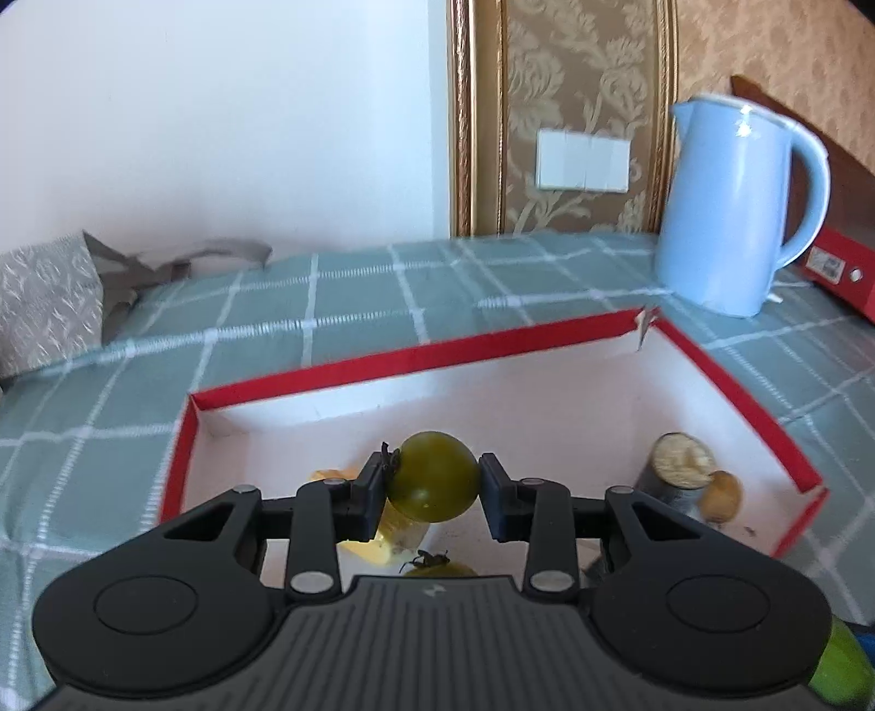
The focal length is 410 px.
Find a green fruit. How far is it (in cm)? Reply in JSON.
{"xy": [436, 479], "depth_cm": 13.2}
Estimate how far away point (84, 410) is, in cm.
23.9
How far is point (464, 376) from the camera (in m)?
0.252
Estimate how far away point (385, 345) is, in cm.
30.7
